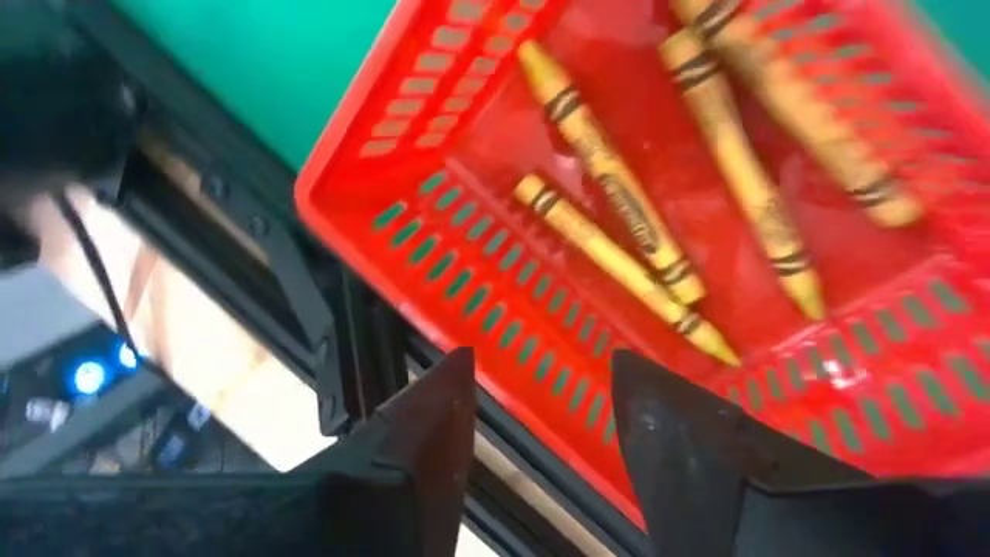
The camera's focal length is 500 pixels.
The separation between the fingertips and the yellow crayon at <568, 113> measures 77mm.
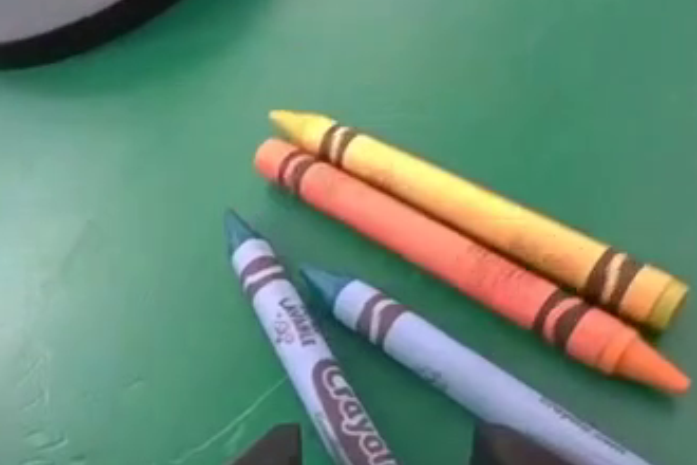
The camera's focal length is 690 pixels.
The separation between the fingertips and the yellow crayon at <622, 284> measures 45mm.
